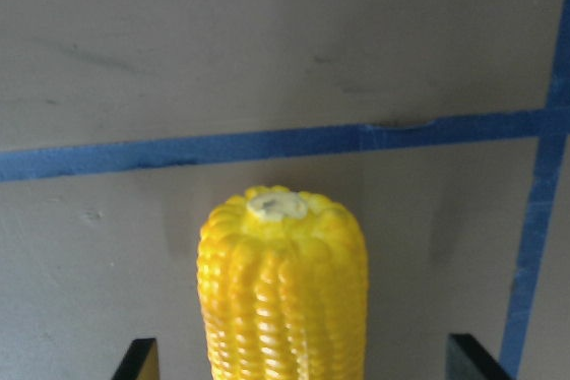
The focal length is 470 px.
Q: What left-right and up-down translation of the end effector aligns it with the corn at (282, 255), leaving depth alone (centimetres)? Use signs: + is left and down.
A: +0.7, -4.1
